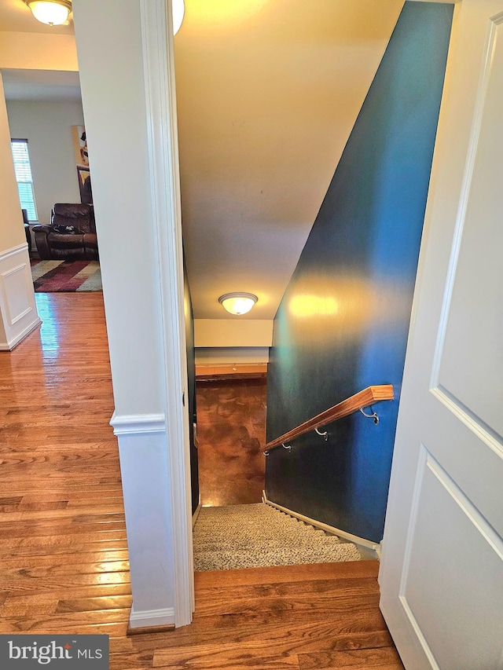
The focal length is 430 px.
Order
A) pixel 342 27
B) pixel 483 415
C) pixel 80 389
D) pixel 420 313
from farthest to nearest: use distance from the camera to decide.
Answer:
pixel 80 389
pixel 342 27
pixel 420 313
pixel 483 415

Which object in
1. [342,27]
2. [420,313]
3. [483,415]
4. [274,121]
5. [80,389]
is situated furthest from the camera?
[80,389]

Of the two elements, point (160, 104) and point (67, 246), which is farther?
point (67, 246)

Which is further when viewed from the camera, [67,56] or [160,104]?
[67,56]

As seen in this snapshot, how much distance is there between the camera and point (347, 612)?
1597mm

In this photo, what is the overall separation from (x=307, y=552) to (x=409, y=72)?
2.02m

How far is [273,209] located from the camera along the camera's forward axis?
2.66 meters

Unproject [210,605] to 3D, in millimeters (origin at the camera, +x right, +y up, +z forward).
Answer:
(-155, -1019, 1607)

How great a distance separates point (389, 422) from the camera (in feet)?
5.60

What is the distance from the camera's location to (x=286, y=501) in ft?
12.2

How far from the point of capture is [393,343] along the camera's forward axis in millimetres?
1649

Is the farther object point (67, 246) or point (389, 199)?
point (67, 246)

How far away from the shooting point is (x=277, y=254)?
3.21 metres

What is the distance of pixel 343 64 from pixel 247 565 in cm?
215

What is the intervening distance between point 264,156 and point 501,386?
1754mm

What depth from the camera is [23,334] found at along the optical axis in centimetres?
407

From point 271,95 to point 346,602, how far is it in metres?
2.14

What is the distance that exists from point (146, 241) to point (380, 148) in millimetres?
1134

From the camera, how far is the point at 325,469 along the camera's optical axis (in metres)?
2.61

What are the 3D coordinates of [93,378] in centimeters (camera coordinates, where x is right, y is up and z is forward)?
(-123, -34, 333)

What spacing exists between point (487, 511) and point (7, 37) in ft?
14.5

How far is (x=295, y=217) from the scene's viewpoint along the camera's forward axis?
276 cm

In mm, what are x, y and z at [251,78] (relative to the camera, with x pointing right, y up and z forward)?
(-2, 1106, 1842)
